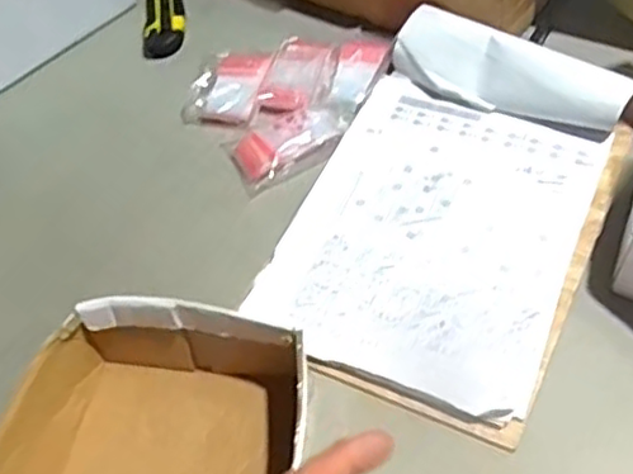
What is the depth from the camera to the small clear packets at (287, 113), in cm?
69.4
